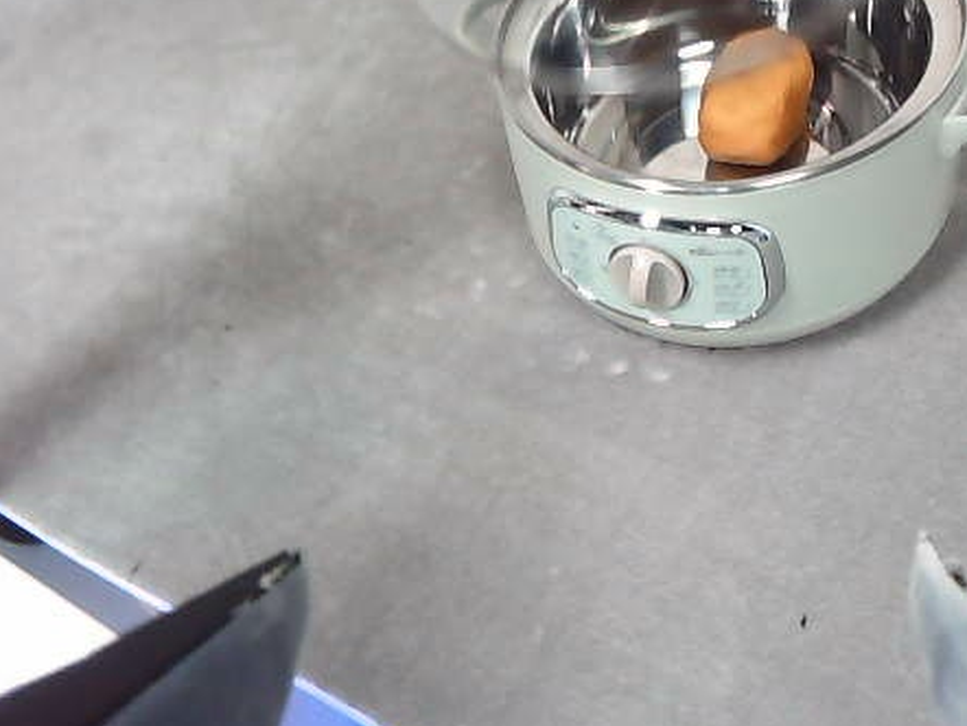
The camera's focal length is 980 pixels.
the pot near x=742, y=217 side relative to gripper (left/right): right
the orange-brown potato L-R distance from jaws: 0.069 m right
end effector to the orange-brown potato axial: 0.419 m
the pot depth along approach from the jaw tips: 0.320 m
